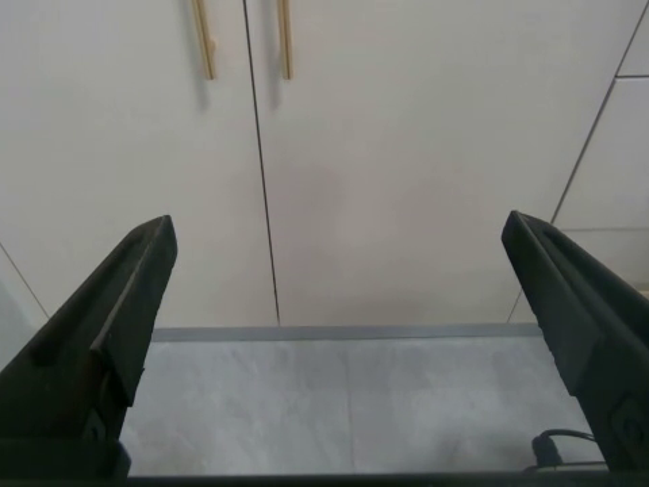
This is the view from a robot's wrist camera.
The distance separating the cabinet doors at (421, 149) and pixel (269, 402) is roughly 51.7 cm.
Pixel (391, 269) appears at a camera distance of 68.6 cm.
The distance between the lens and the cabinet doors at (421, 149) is 55.5 cm.
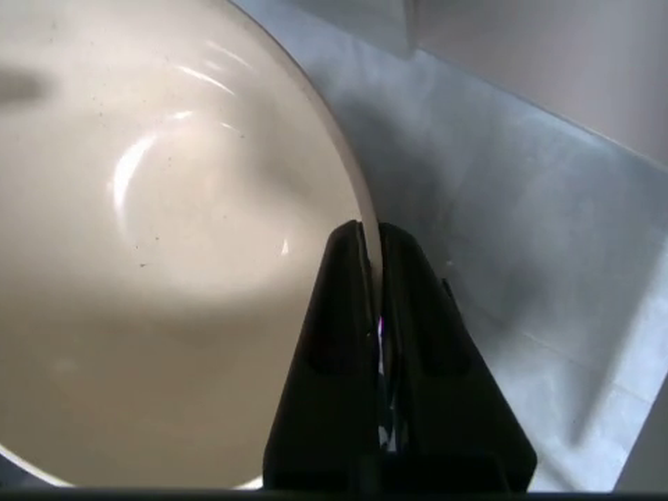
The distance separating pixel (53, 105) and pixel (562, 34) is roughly 49.4 cm.
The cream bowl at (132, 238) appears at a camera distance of 18.1 cm.
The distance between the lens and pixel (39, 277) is 16.6 cm.
